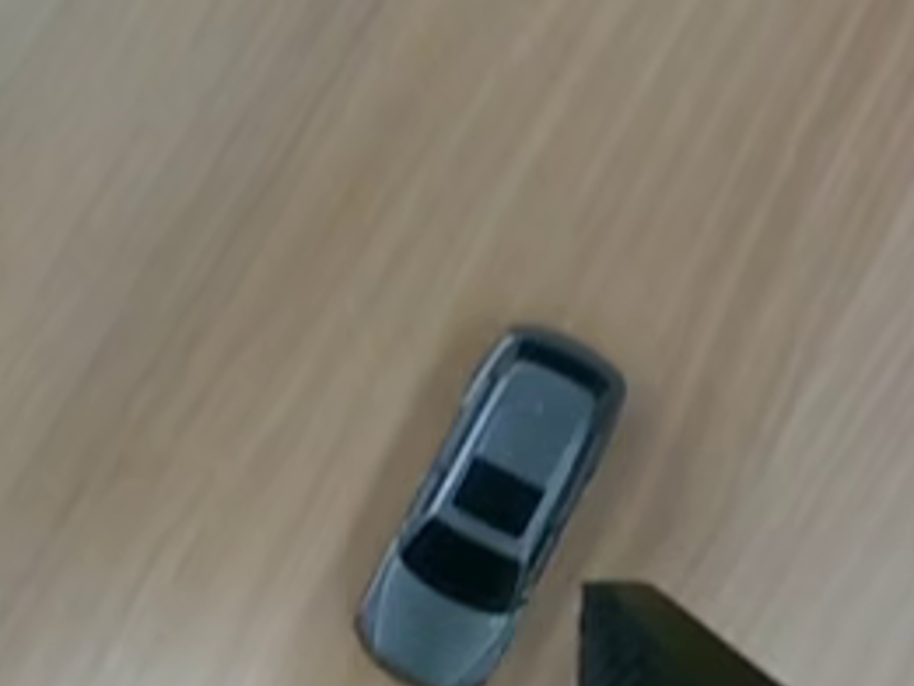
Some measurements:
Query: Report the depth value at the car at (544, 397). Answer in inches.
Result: 9.4
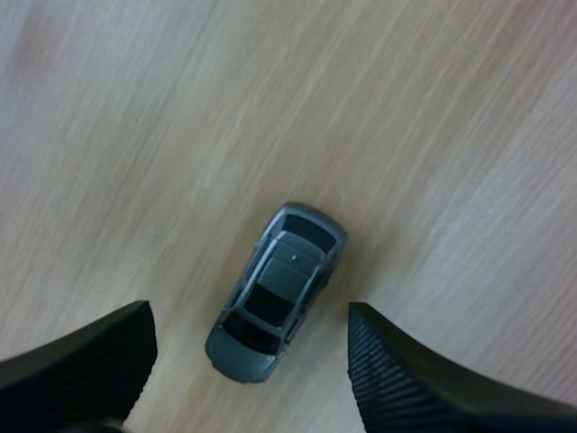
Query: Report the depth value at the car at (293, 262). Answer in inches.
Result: 4.3
